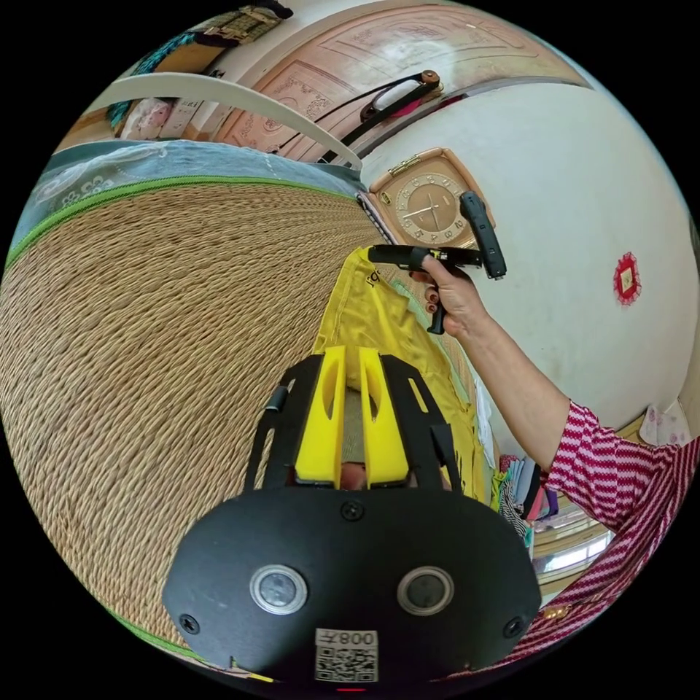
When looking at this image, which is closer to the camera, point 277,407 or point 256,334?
point 277,407

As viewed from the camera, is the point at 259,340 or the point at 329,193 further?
the point at 329,193

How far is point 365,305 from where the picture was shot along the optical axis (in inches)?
10.84

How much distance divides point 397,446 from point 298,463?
3.5 centimetres

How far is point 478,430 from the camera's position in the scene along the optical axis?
2.147 ft

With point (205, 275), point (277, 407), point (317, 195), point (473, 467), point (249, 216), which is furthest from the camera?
point (473, 467)

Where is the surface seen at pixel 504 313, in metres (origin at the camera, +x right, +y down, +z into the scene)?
(0.582, -0.166, 0.654)

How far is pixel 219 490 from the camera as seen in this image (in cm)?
7.9

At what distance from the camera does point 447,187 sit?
1.477ft

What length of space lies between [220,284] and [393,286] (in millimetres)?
353

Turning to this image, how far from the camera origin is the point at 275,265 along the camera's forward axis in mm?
170

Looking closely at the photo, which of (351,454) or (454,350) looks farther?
(454,350)

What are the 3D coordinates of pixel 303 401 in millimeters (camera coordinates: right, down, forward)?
(-22, 19, 85)

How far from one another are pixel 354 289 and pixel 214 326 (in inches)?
7.65

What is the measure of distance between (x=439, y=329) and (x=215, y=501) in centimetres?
28.5

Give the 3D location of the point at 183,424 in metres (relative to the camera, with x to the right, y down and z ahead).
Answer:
(-0.087, 0.034, 0.079)

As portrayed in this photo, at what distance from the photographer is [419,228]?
551 millimetres

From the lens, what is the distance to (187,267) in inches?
3.99

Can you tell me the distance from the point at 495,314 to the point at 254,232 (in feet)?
2.69

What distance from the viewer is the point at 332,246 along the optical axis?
0.879 feet

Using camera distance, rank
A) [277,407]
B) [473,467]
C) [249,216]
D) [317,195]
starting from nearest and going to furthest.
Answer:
[277,407], [249,216], [317,195], [473,467]

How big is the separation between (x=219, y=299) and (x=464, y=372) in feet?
2.67

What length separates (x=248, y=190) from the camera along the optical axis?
164 millimetres
